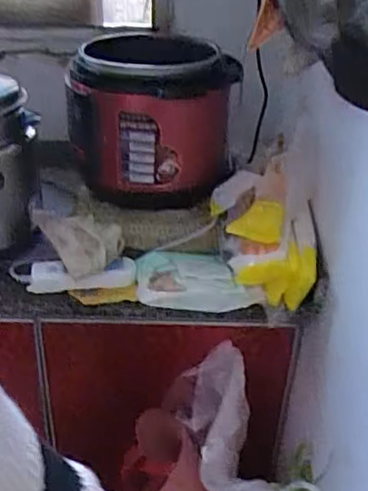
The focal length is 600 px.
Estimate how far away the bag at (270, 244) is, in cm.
95.0
